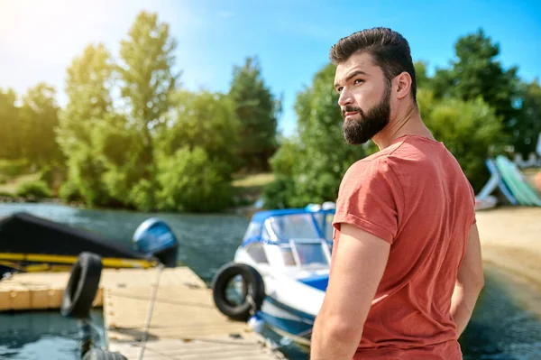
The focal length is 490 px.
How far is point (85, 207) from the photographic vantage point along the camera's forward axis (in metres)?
41.6

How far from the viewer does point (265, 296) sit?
28.1ft

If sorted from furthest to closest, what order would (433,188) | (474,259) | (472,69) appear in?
(472,69) > (474,259) > (433,188)

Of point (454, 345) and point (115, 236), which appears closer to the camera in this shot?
point (454, 345)

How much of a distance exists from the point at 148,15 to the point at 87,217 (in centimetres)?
2365

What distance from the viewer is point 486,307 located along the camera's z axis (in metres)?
11.8

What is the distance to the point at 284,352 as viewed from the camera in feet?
27.2

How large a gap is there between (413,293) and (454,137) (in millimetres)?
31478

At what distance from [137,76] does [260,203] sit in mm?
17575

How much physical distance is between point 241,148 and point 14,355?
4694 cm

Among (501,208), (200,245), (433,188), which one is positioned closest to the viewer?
(433,188)

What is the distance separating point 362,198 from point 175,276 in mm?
9947

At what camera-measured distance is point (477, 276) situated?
1802mm

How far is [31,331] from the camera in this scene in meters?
8.38

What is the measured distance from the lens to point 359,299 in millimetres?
1274

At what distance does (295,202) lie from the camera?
116 feet

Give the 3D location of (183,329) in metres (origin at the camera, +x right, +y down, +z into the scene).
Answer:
(-1.24, 2.13, 7.00)

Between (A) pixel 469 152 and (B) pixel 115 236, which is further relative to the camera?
(A) pixel 469 152

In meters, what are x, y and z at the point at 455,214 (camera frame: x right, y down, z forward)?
(0.56, 0.10, 1.50)

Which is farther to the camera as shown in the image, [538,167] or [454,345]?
[538,167]

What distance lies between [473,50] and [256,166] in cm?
2534

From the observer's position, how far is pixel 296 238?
9.44 metres

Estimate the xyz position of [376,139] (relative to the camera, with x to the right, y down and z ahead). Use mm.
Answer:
(352, -135, 1631)
